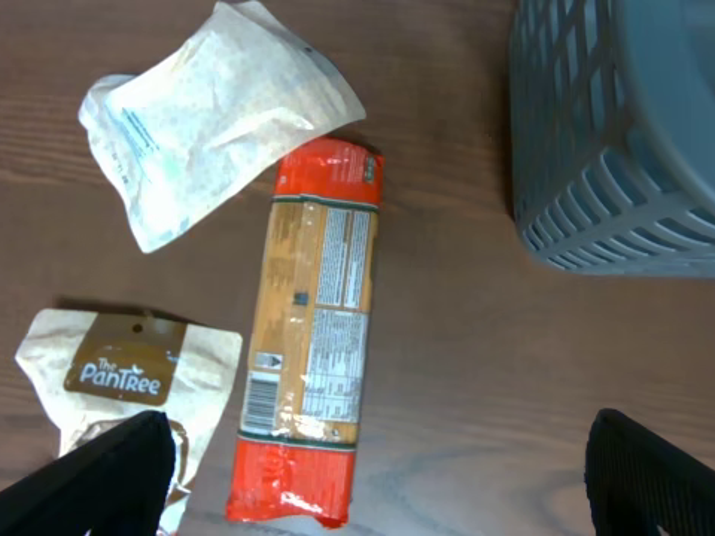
After a horizontal flip of the image, would the orange snack pack sit on the left side of the PanTree pouch at (112, 365)?
[a] yes
[b] no

[a]

Someone behind the camera is looking at the PanTree pouch at (112, 365). Which way should they turn their head to see the orange snack pack, left or right?
[a] right
[b] left

[a]

With a gradient filter shading the upper part of the frame, which of the PanTree pouch at (112, 365) or the orange snack pack receives heavier shading?
[a] the PanTree pouch
[b] the orange snack pack

[a]

